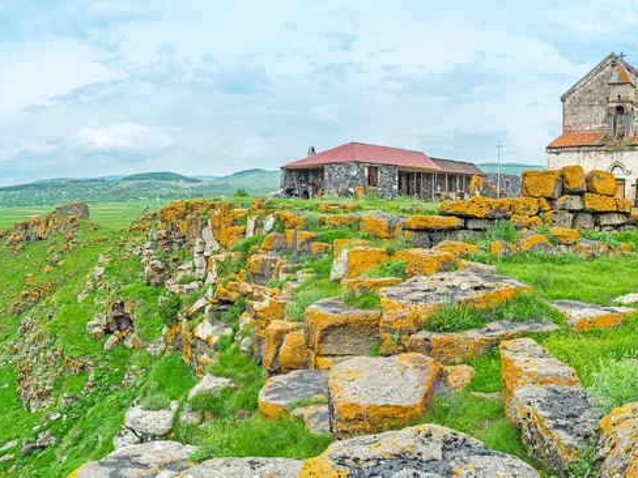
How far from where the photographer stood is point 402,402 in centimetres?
537

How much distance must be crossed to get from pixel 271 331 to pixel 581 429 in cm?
626

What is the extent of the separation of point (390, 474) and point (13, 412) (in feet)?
75.6

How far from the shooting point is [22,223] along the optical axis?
155 feet

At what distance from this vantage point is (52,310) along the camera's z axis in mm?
29687

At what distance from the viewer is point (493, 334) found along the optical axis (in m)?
7.17

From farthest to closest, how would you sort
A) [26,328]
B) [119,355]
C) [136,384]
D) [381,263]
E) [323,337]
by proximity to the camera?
[26,328]
[119,355]
[136,384]
[381,263]
[323,337]

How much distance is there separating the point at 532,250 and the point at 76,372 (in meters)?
18.8

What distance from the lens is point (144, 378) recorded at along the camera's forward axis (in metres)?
19.5

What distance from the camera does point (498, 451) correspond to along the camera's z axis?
432cm

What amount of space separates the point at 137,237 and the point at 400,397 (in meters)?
33.1

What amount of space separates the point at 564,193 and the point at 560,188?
0.24 metres

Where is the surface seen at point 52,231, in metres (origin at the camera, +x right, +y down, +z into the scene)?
(-21.86, -0.59, 45.47)

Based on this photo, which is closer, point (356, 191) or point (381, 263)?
point (381, 263)

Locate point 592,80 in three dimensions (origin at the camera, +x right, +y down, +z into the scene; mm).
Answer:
(16535, -9586, 32509)

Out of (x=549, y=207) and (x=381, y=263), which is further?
(x=549, y=207)

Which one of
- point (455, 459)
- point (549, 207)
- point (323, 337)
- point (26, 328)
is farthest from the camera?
point (26, 328)

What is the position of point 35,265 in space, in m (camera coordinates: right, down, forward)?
(-20.84, 1.98, 40.79)

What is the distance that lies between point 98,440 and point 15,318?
23018mm

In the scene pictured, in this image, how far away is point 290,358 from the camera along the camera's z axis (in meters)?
9.17

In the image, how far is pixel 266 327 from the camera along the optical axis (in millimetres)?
11016

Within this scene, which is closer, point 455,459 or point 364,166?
point 455,459

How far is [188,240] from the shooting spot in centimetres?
2899
